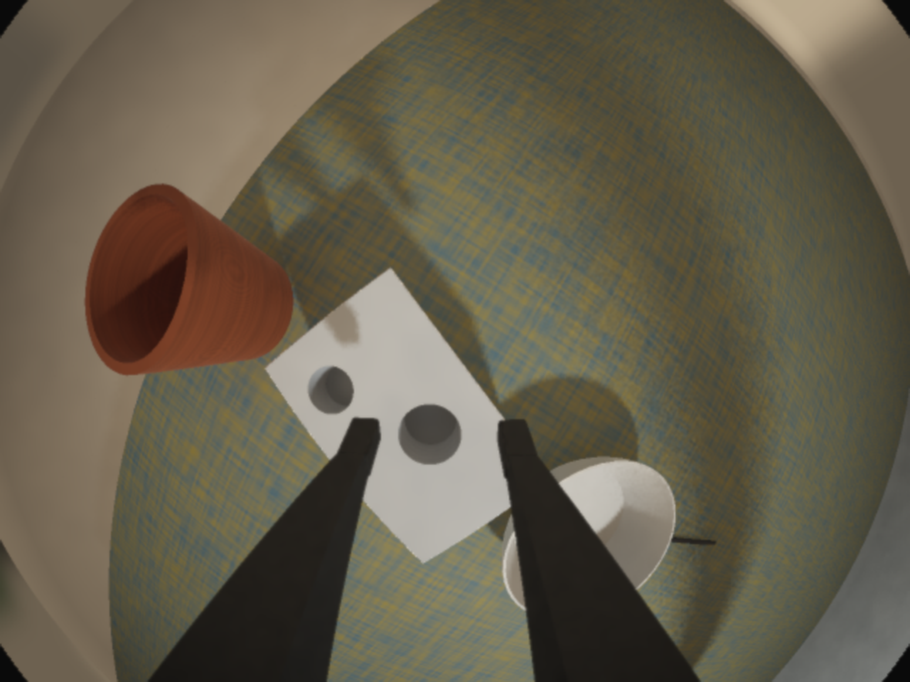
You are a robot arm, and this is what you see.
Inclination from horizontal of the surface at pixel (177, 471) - 0°
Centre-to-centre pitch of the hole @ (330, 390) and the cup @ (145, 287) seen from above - 8.9 centimetres
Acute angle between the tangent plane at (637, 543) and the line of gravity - 19°
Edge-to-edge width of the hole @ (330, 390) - 1.7 centimetres
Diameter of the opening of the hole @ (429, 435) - 2.2 centimetres
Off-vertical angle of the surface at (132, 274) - 2°
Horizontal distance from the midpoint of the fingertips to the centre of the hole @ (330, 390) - 3.8 centimetres
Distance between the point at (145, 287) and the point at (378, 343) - 13.1 centimetres
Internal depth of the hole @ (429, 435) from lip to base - 2.7 centimetres
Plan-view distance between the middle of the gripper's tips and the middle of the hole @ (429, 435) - 0.9 centimetres
